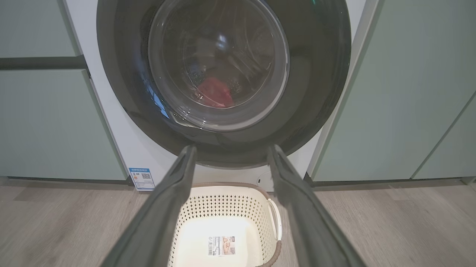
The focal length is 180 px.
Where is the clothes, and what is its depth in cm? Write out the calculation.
Location: (214, 92)
Edges: (209, 77), (221, 107)
Size in pixels = √((221 - 209)² + (107 - 77)²) = 32 px
Actual size ≈ 8.5 cm
Distance from the camera = focal length · actual size / size in pixels = 180 · 8.5 / 32 = 47.8 cm
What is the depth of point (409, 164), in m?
0.641
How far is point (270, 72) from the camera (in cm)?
42.9
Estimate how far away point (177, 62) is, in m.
0.430
